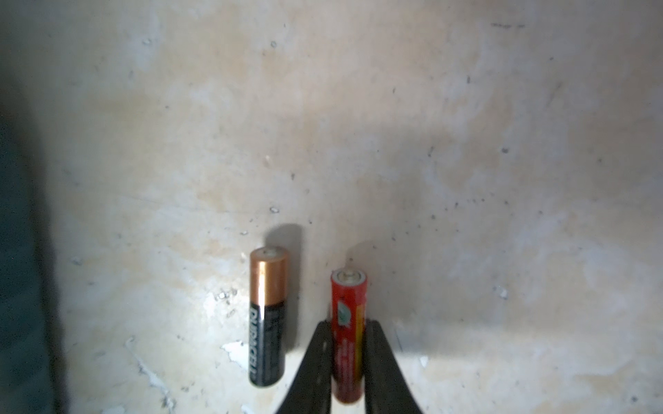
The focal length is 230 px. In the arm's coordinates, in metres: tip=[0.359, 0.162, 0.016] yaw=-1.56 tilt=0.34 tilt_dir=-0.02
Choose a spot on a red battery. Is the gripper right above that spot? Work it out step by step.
Red battery: at (348, 279)
Spot straight below the gripper: (349, 338)
Offset right in the picture ≈ -0.001 m
Offset up in the picture ≈ 0.028 m
Picture right, in the arm's axes = (cos(yaw), sin(yaw)) = (cos(-1.56), sin(-1.56)) = (0.011, -1.000)
Picture up, in the arm's axes = (-sin(yaw), cos(yaw)) = (1.000, 0.011)
Move = offset right * picture right + offset up * picture up = -0.001 * (0.011, -1.000) + 0.028 * (1.000, 0.011) = (0.028, 0.001) m
New position = tip + move = (0.359, 0.162) + (0.028, 0.001) = (0.387, 0.163) m
Distance to move = sqrt(0.028^2 + 0.001^2) = 0.028 m
Lined up (within 0.02 m)? 0.028 >= 0.02, so no
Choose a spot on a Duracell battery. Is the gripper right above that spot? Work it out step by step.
Duracell battery: at (270, 257)
Spot straight below the gripper: (349, 338)
Offset right in the picture ≈ -0.029 m
Offset up in the picture ≈ 0.034 m
Picture right, in the arm's axes = (cos(yaw), sin(yaw)) = (cos(-1.56), sin(-1.56)) = (0.011, -1.000)
Picture up, in the arm's axes = (-sin(yaw), cos(yaw)) = (1.000, 0.011)
Move = offset right * picture right + offset up * picture up = -0.029 * (0.011, -1.000) + 0.034 * (1.000, 0.011) = (0.034, 0.029) m
New position = tip + move = (0.359, 0.162) + (0.034, 0.029) = (0.393, 0.191) m
Distance to move = sqrt(0.034^2 + 0.029^2) = 0.045 m
Lined up (within 0.02 m)? 0.045 >= 0.02, so no
